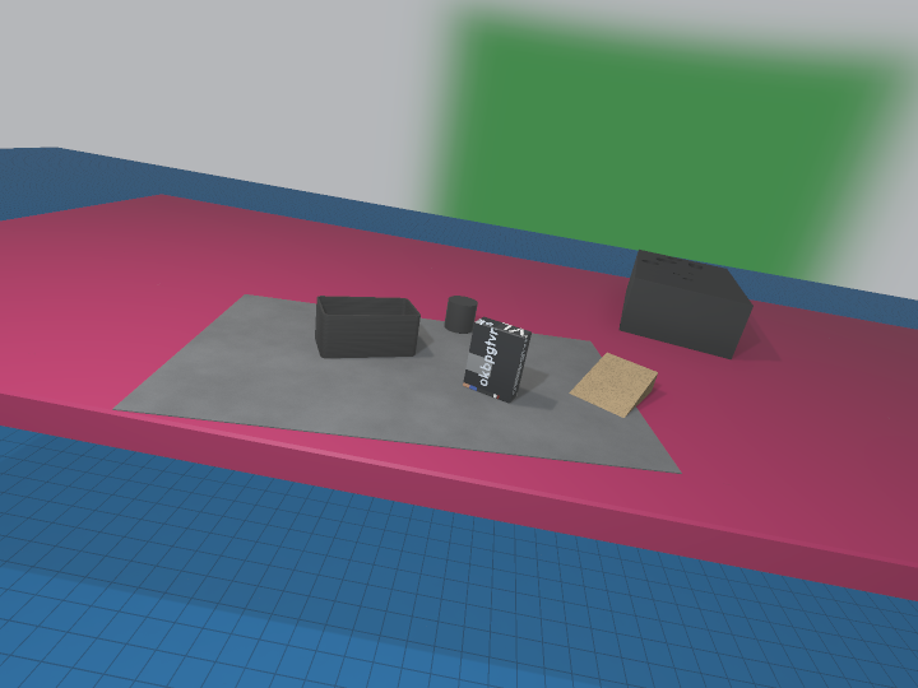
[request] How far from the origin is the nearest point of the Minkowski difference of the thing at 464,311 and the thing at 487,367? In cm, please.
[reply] Approx. 10.1 cm.
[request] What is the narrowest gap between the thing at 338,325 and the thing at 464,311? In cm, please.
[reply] Approx. 5.6 cm.
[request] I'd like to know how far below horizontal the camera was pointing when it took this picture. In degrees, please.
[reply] Approx. 23 degrees.
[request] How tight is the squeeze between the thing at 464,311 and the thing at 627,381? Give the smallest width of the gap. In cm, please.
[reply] Approx. 13.3 cm.
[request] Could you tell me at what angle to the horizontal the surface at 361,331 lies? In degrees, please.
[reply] Approx. 90 degrees.
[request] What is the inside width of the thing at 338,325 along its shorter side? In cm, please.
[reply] Approx. 4.3 cm.
